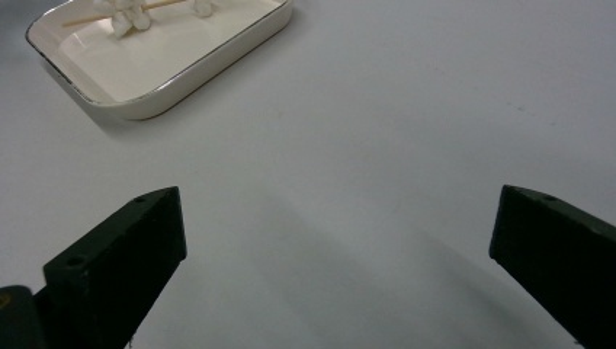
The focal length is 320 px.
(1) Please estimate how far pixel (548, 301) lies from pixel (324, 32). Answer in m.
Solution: 0.184 metres
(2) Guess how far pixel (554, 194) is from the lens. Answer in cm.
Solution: 12.5 centimetres
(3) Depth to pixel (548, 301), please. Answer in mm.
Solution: 73 millimetres
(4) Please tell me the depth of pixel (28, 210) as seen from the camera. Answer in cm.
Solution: 15.1 centimetres
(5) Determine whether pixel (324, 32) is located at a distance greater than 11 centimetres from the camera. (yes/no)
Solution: yes
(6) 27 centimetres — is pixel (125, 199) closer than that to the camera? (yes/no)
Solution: yes
